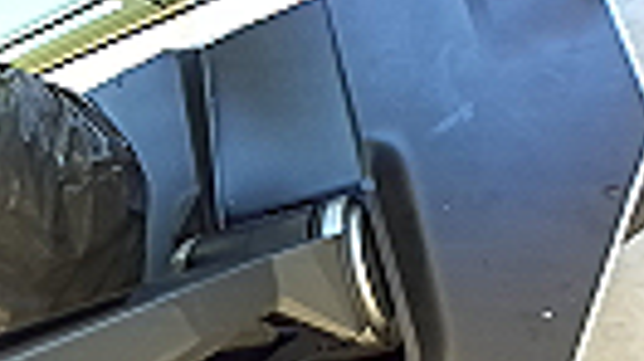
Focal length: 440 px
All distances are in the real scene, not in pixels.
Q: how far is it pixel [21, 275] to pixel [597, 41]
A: About 453 mm.
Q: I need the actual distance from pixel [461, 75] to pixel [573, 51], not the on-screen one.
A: About 91 mm.
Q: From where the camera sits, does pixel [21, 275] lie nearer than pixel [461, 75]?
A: Yes.
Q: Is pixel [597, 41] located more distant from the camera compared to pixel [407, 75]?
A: No.
